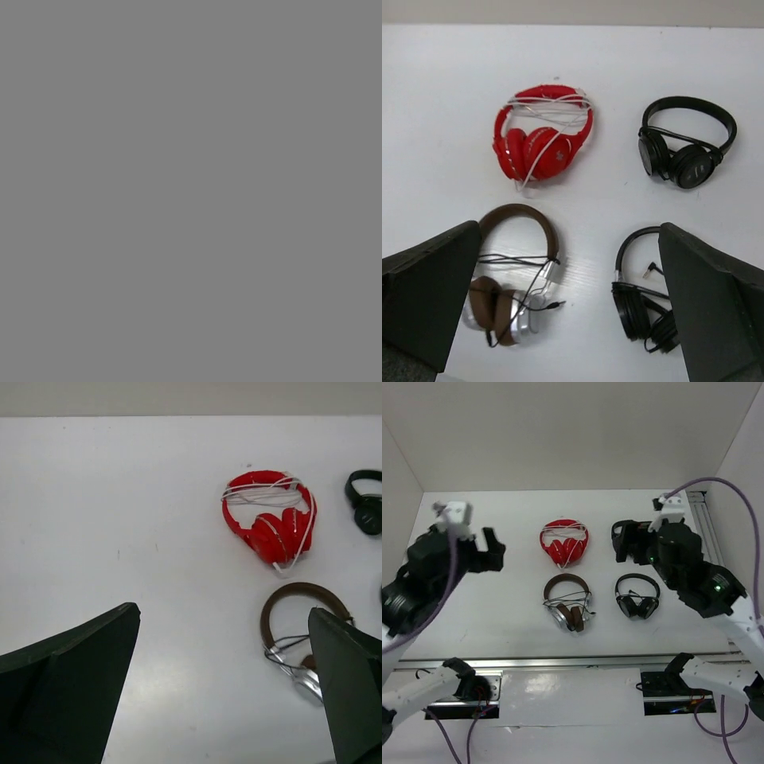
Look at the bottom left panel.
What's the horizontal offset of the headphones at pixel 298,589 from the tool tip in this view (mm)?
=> right 116 millimeters
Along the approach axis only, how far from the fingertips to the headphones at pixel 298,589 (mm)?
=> about 248 millimeters
